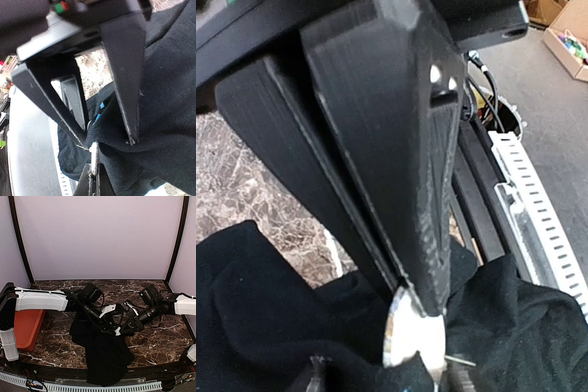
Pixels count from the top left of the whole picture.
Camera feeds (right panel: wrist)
### depth of the brooch @ (405,334)
Report lengths in meters. Leave out the unit.
0.078

### Estimate the left/right move needed to align the gripper with the brooch @ (405,334). Report lengths in meters. Leave out the unit. Use signs: + is right.
0.003

